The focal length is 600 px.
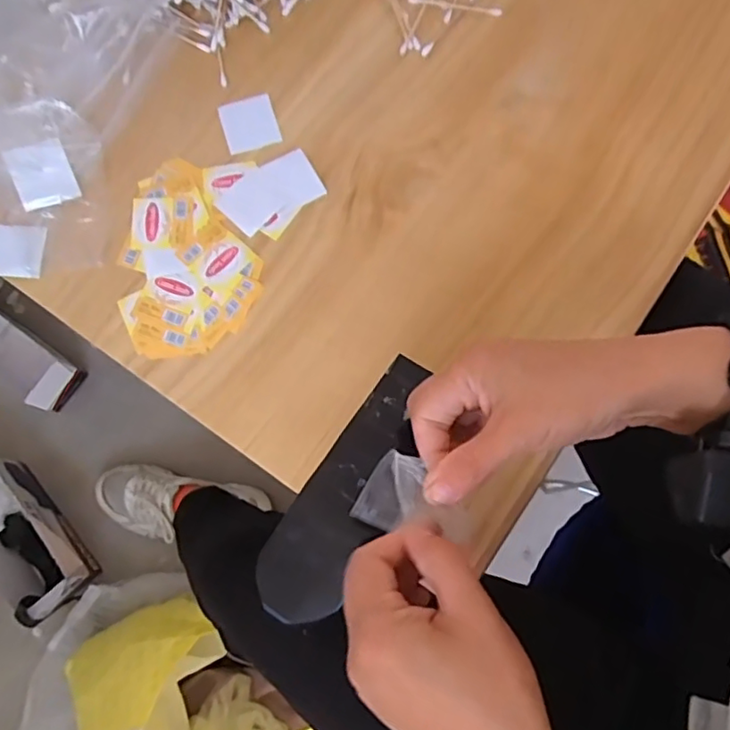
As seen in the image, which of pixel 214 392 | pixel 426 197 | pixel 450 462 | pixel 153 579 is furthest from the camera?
pixel 153 579

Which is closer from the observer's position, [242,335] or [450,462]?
[450,462]

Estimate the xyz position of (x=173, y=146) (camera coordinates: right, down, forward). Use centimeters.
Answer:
(-14.2, -16.1, 44.7)

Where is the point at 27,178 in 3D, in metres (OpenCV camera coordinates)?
(-0.237, -0.130, 0.420)

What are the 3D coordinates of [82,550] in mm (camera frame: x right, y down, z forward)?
(-413, 270, 853)

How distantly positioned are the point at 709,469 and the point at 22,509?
847 mm

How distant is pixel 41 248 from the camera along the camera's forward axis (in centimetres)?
42.1

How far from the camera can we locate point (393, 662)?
0.238 m

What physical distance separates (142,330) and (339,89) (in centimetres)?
23.1

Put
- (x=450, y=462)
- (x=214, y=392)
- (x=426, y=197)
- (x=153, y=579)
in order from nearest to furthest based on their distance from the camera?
1. (x=450, y=462)
2. (x=214, y=392)
3. (x=426, y=197)
4. (x=153, y=579)

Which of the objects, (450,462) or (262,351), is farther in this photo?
(262,351)

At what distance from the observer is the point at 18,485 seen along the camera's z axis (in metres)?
0.827

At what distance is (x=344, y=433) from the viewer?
1.253 ft

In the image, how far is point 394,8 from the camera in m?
0.476

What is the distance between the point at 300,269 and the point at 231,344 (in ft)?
0.227

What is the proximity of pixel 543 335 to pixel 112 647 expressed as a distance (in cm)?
60.3

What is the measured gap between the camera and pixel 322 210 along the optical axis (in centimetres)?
42.7

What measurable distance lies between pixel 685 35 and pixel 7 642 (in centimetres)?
107.4

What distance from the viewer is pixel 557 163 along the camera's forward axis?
439mm

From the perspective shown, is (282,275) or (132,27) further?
(132,27)

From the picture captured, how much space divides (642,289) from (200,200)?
1.009 ft

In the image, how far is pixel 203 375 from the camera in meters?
0.394

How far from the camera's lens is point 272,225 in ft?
1.390
